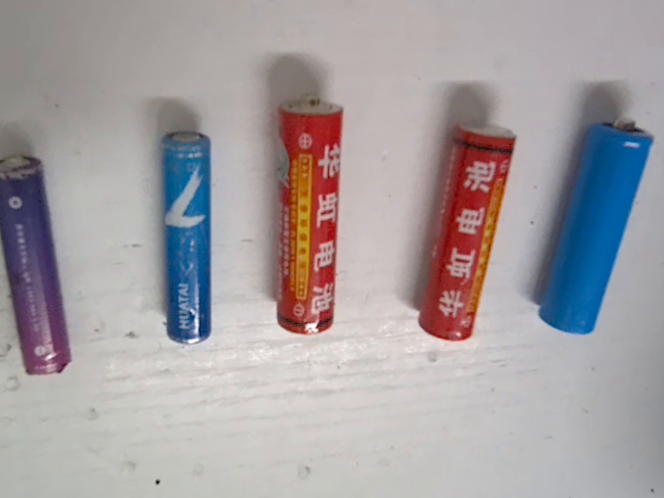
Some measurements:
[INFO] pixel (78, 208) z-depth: 13.6 cm.
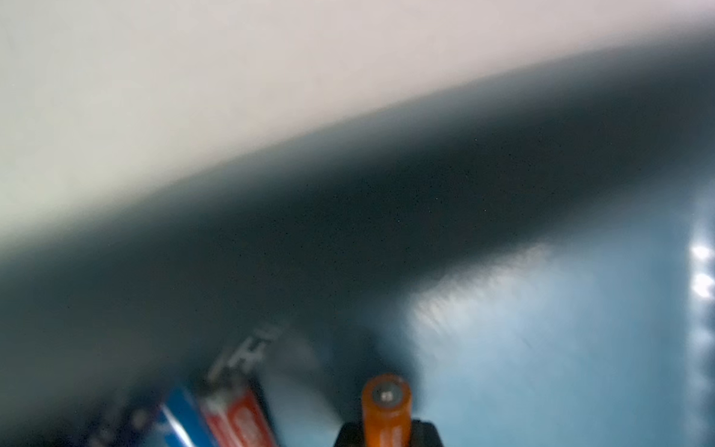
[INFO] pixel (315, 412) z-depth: 10.3 cm.
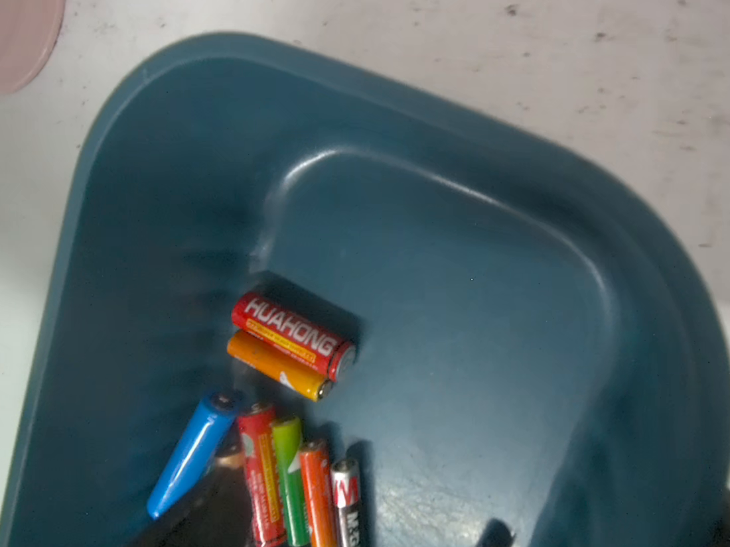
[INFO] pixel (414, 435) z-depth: 16.5 cm.
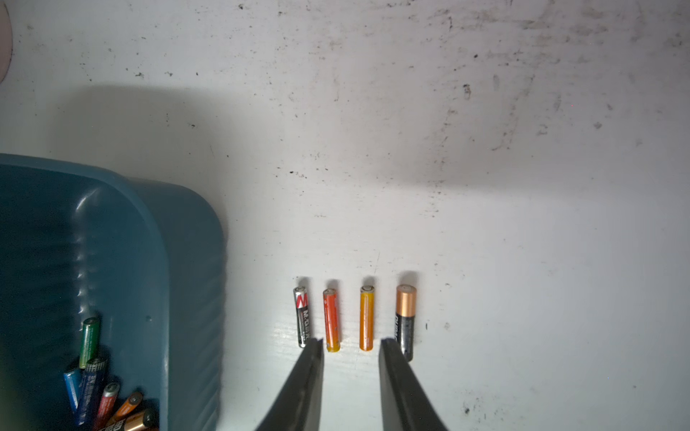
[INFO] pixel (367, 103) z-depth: 16.6 cm.
